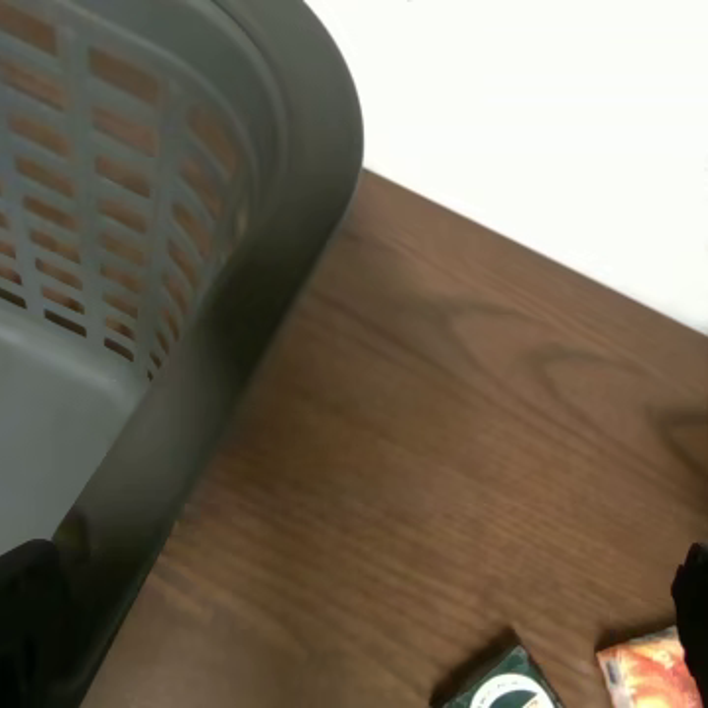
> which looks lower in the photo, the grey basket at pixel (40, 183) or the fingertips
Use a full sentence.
In the photo, the fingertips appear lower than the grey basket at pixel (40, 183).
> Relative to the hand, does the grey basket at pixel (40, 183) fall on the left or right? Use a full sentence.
In this image, the grey basket sits on the gripper's left.
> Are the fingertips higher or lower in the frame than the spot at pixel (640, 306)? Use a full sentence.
The fingertips are lower in the frame.
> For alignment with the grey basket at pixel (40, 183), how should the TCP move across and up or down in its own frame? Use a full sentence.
Aligning the claw with the grey basket at pixel (40, 183) in the tool frame takes 13.2 centimeters to the left and 2.1 centimeters up.
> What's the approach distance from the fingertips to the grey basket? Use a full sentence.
The axial distance from the jaws to the grey basket is 19.4 centimeters.
